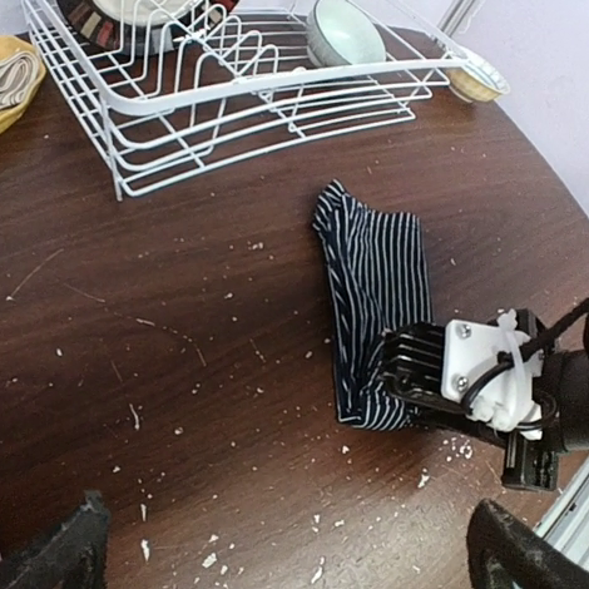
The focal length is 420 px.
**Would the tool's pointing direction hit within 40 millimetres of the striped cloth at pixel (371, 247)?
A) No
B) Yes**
A) No

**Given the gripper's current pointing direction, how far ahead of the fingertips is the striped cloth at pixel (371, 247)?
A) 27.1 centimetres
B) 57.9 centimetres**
A) 27.1 centimetres

